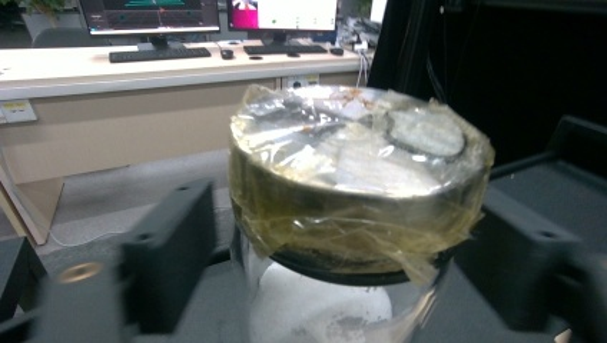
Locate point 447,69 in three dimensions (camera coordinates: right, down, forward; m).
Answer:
(0.586, -0.416, 1.257)

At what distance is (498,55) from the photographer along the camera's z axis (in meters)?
1.071

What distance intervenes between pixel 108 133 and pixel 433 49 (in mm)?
1400

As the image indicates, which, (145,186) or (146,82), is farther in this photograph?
(145,186)

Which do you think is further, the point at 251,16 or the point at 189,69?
the point at 251,16

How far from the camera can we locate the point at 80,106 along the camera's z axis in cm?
125.4

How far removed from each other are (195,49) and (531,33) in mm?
1436

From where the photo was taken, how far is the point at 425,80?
128.3cm

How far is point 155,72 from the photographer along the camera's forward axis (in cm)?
130.0

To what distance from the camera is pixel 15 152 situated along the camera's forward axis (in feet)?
4.097

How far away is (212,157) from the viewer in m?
2.185

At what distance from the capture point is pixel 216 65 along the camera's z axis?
1421mm

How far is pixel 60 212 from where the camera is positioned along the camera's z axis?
1610 millimetres

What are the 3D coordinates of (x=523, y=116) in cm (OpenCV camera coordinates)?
(74.1, -18.6, 103.8)

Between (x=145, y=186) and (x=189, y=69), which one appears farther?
(x=145, y=186)

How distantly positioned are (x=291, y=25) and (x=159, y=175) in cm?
121.3

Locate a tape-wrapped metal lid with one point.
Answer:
[358,153]

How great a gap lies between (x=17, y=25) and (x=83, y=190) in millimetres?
3314
